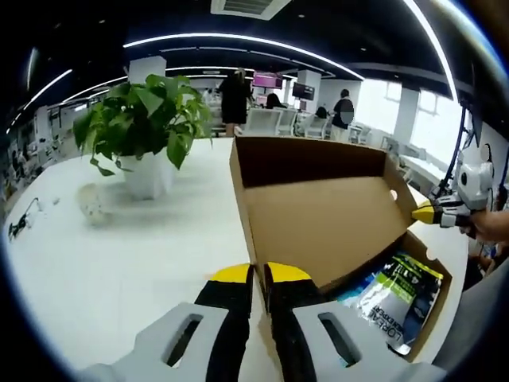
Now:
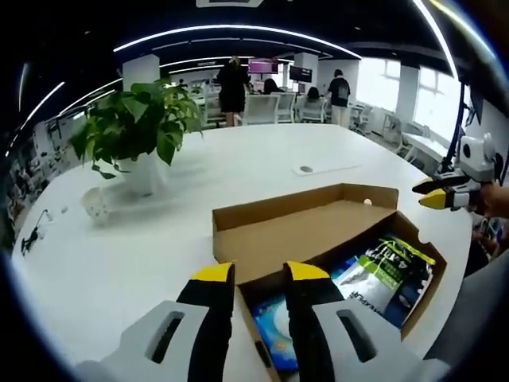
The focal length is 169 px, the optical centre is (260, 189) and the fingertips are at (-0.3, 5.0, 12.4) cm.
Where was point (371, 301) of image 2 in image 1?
[392, 315]
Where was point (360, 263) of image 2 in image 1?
[378, 280]
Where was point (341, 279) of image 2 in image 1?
[363, 296]
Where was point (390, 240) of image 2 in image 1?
[402, 258]
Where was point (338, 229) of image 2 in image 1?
[357, 248]
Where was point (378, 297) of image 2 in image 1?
[396, 310]
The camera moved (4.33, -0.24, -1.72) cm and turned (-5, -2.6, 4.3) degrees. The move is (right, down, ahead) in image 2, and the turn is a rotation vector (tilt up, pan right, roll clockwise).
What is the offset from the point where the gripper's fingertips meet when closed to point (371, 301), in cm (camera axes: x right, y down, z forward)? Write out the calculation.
Same point in image 1: (392, 315)
Lens distortion: too large to triangulate
Depth by eye ≈ 13.3 cm
Right of the camera ≈ 13.3 cm
Down from the camera ≈ 13.3 cm
From the fingertips = (right, down, depth) - fingertips = (13.3, 13.3, 13.3) - (-0.3, 5.0, 12.4) = (13.6, 8.3, 0.9) cm
If I closed now, would that point be between the fingertips? no
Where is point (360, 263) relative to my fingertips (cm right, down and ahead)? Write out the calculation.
Same point in image 1: (378, 280)
Lens distortion: too large to triangulate
Depth by eye ≈ 18.4 cm
Right of the camera ≈ 13.7 cm
Down from the camera ≈ 10.1 cm
From the fingertips = (right, down, depth) - fingertips = (13.7, 10.1, 18.4) - (-0.3, 5.0, 12.4) = (14.0, 5.1, 6.0) cm
If I closed now, would that point be between the fingertips? no
